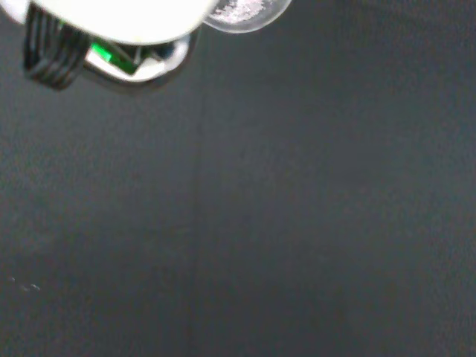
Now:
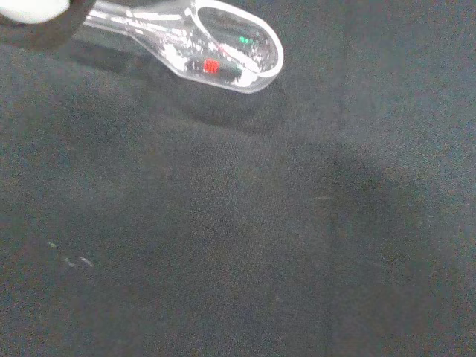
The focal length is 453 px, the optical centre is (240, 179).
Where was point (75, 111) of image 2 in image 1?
[17, 187]
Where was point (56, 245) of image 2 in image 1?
[14, 279]
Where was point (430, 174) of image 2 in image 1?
[259, 206]
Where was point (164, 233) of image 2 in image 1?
[86, 264]
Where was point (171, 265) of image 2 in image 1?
[91, 284]
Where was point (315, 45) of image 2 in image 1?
[184, 123]
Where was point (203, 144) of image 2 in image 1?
[108, 201]
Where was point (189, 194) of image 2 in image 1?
[100, 236]
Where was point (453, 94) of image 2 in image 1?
[276, 150]
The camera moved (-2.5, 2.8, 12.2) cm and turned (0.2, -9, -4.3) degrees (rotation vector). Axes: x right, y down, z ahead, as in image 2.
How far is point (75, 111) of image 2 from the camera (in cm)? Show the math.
Same point in image 1: (17, 187)
Lens distortion: small
With the camera's turn undone = (17, 187) rotated by (-0.2, 9, 4.3) degrees = (100, 175)
Disparity in y = 175 - 111 = 64 px
Pixels from centre = 175 - 179 = -4 px
Depth = (focal length * move down - pixels from centre * move ahead) / disparity = (453 * 2.8 - (-4) * 12.2) / 64 = (1268.4 - (-48.8)) / 64 = 1317.2 / 64 = 20.6 cm
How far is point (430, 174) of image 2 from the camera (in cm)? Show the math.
Same point in image 1: (259, 206)
Lens distortion: small
With the camera's turn undone = (259, 206) rotated by (-0.2, 9, 4.3) degrees = (329, 212)
Disparity in x = 329 - 430 = -101 px
Pixels from centre = 329 - 240 = 89 px
Depth = (focal length * move right - pixels from centre * move ahead) / disparity = (453 * (-2.5) - 89 * 12.2) / (-101) = (-1132.5 - 1085.8) / (-101) = -2218.3 / (-101) = 22.0 cm
